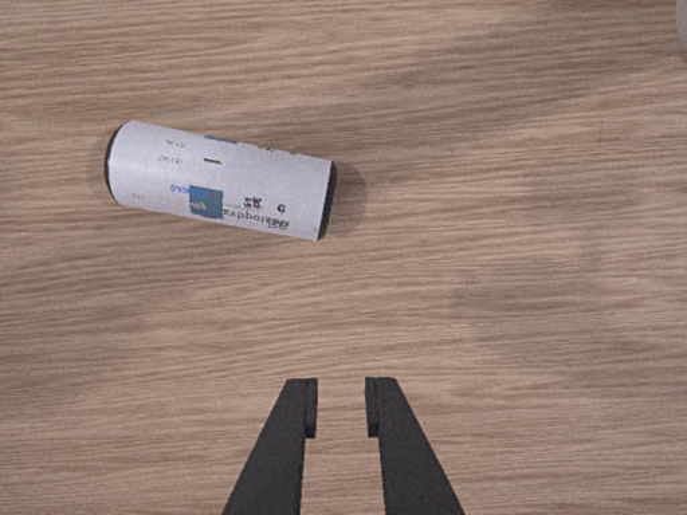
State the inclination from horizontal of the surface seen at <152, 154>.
29 deg
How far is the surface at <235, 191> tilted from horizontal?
4 deg
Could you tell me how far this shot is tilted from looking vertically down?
20 deg
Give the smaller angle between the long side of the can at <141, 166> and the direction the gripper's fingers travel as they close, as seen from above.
12 deg
